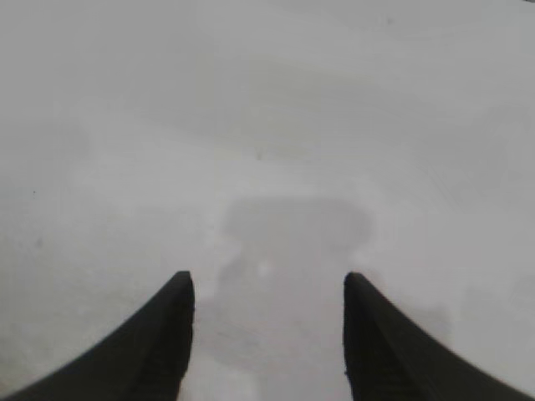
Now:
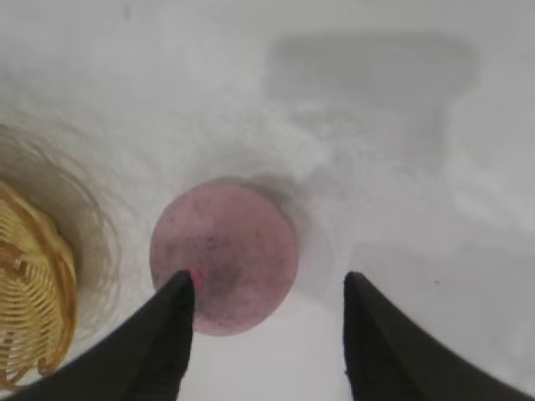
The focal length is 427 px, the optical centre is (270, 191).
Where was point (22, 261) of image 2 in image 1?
out of view
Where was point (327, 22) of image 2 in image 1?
[178, 238]
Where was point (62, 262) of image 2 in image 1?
out of view
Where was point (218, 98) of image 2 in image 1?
[101, 298]
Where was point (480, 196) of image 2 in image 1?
[297, 351]
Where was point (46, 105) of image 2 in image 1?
out of view
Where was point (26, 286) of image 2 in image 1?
out of view
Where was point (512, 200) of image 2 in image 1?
[318, 352]
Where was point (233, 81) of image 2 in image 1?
[113, 284]
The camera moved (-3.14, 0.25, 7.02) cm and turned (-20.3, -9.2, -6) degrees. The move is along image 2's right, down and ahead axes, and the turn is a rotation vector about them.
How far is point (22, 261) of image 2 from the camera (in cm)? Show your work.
Match in image 1: out of view, so can't triangulate
Depth by eye ~ 20.6 cm
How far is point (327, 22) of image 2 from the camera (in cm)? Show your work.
Match in image 1: (178, 238)
Lens distortion: small
Without the rotation = (178, 238) rotated by (20.3, 9.2, 6) degrees = (251, 79)
Parallax in x = 251 - 327 = -76 px
Pixels from centre = 251 - 270 = -19 px
Depth = (focal length * move right - pixels from centre * move ahead) / parallax = (427 * (-3.14) - (-19) * 7.02) / (-76) = (-1340.78 - (-133.38)) / (-76) = -1207.4 / (-76) = 15.9 cm
